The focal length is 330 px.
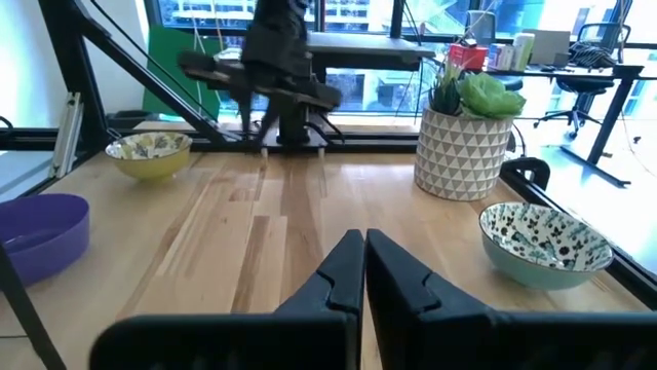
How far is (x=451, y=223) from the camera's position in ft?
1.494

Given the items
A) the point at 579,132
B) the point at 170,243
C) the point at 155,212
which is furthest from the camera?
the point at 579,132

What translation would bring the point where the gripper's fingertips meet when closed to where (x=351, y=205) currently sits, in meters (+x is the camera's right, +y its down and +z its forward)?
(0.015, 0.009, 0.383)

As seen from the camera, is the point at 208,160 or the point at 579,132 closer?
the point at 208,160

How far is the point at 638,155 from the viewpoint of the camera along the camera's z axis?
3044mm

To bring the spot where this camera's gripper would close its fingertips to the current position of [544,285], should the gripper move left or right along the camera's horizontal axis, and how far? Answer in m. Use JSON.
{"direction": "right", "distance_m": 0.195}

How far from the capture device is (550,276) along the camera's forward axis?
310mm

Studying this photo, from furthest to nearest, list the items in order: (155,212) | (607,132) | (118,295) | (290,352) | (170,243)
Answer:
(607,132) → (155,212) → (170,243) → (118,295) → (290,352)

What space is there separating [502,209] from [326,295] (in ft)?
1.271

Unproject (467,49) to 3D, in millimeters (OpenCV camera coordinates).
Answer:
(893, -915, 2213)

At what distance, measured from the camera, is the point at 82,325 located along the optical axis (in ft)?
0.942

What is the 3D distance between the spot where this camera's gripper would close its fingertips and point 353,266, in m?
0.033

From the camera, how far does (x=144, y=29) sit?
10.026ft

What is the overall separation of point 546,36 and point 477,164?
8.116ft

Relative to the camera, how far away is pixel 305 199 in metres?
0.499

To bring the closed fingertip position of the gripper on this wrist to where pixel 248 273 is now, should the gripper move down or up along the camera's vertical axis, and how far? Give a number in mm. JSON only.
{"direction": "down", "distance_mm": 75}

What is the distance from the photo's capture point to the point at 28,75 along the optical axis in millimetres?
2364

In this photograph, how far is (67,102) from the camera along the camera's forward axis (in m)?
0.556

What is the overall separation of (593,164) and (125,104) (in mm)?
4221

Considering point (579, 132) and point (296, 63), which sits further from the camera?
point (579, 132)

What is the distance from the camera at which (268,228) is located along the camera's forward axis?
43.1 centimetres

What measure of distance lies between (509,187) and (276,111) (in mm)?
413

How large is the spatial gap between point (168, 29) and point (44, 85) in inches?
41.33

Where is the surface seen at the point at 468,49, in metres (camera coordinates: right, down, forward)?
(0.898, -0.913, 2.208)

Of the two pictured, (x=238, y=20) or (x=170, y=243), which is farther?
(x=238, y=20)

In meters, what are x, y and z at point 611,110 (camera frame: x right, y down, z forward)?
(2.311, -0.634, 2.741)
